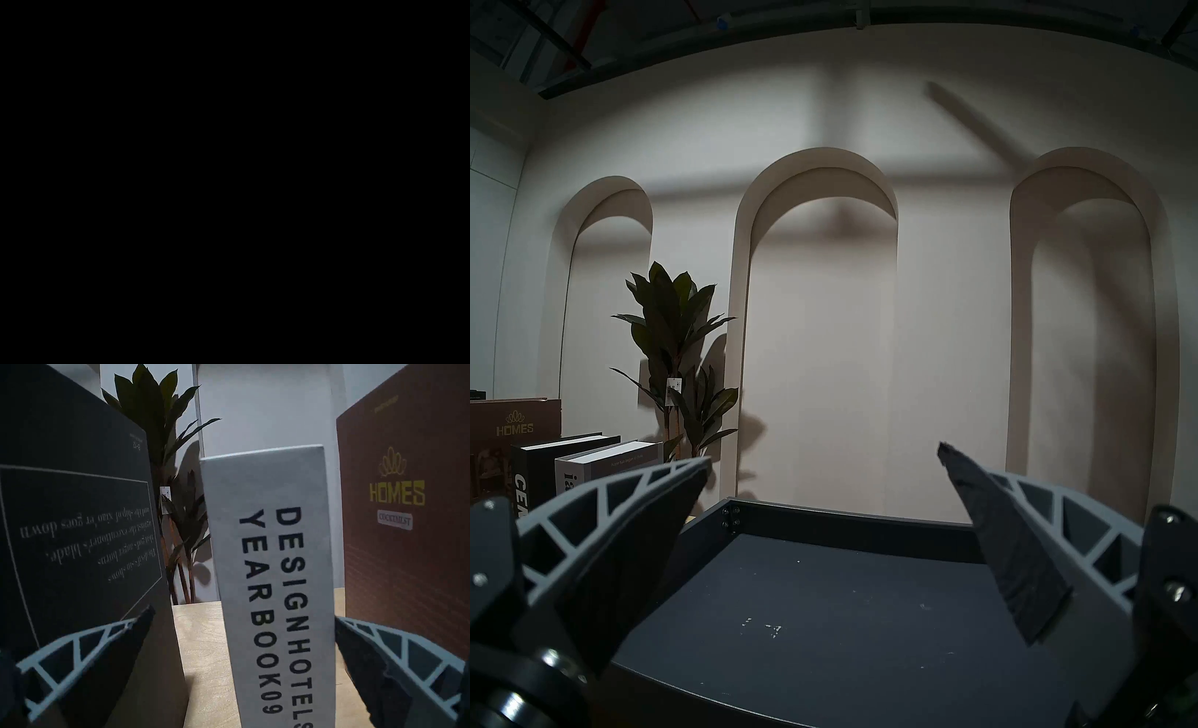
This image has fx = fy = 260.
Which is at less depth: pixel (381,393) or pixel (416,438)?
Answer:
That's pixel (416,438).
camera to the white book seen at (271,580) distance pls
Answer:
I'd estimate 10.0cm.
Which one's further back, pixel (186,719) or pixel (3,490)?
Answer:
Pixel (186,719), I'd say.
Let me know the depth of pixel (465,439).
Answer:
I'd estimate 8.7cm.
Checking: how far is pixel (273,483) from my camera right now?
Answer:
Approximately 9.3cm.
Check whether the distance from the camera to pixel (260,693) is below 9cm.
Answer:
no
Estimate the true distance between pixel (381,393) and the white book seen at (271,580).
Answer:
roughly 14.1cm
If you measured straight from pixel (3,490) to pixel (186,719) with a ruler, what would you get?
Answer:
I get 24.6cm.
